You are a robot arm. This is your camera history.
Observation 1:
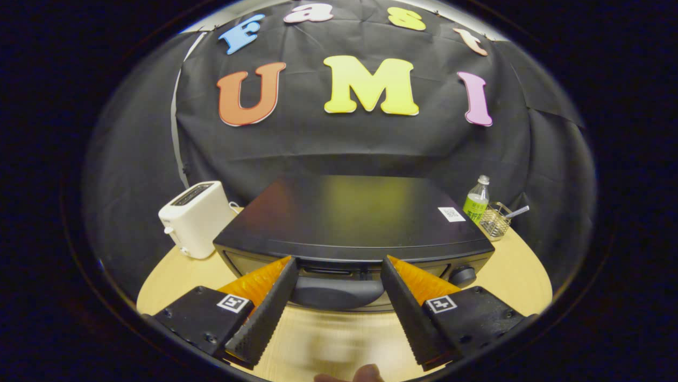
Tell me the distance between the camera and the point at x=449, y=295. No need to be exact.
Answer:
Approx. 6 cm
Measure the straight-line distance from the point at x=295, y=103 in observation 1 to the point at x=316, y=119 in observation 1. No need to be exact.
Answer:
Approx. 11 cm
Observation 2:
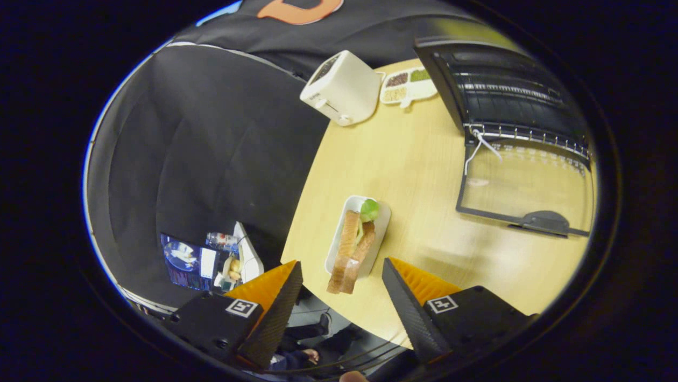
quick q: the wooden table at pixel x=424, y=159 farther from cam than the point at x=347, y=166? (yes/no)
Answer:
No
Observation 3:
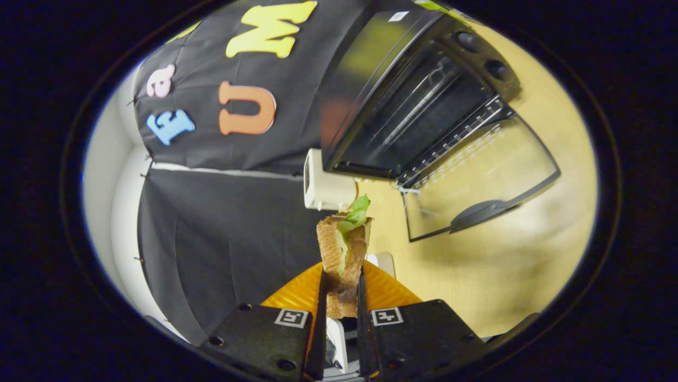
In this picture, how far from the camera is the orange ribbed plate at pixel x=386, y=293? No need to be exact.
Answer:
Approx. 8 cm
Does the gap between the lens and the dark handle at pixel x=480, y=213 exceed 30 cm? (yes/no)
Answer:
No
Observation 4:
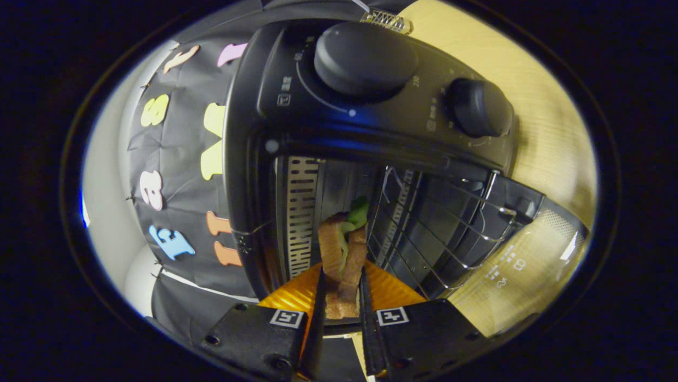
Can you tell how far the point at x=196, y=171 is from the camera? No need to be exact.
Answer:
Approx. 51 cm
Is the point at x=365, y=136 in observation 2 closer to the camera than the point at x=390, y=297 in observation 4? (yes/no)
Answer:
No
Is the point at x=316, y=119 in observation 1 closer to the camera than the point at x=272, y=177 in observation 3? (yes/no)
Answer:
Yes
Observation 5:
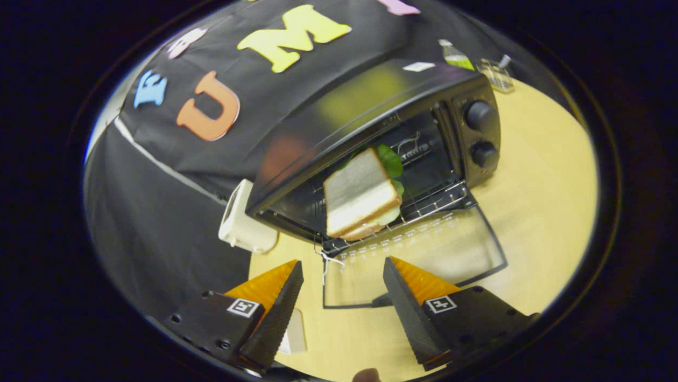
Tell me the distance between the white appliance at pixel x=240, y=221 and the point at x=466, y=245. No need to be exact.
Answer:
Approx. 50 cm
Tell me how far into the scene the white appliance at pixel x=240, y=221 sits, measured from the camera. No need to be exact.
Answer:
Approx. 41 cm
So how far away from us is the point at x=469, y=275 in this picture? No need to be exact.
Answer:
Approx. 15 cm
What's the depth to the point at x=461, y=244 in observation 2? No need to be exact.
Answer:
Approx. 20 cm
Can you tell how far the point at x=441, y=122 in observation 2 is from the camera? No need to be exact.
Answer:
Approx. 28 cm
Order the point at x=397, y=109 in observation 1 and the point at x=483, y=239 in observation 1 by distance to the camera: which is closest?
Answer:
The point at x=483, y=239 in observation 1
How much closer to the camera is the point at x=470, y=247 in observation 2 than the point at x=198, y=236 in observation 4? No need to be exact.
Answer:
38 cm
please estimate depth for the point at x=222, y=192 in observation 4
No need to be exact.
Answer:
Approx. 56 cm
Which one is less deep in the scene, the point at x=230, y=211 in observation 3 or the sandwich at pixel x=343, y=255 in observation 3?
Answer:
The sandwich at pixel x=343, y=255 in observation 3
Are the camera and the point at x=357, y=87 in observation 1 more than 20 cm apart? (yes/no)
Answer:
Yes
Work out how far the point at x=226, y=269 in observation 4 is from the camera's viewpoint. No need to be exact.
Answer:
Approx. 63 cm
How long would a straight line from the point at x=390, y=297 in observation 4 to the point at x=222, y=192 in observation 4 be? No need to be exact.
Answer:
Approx. 69 cm
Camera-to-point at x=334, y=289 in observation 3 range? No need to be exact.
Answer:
Approx. 10 cm
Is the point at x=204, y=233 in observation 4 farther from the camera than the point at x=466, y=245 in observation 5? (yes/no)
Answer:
Yes
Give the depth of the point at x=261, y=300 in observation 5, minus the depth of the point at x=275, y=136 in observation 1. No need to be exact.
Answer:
-53 cm
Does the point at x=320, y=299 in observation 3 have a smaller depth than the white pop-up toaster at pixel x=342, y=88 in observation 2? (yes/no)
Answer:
Yes
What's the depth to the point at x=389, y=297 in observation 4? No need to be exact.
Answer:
Approx. 8 cm
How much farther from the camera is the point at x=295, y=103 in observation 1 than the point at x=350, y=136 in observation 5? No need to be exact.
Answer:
42 cm
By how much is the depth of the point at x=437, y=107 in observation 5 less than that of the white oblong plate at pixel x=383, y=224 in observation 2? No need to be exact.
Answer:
18 cm
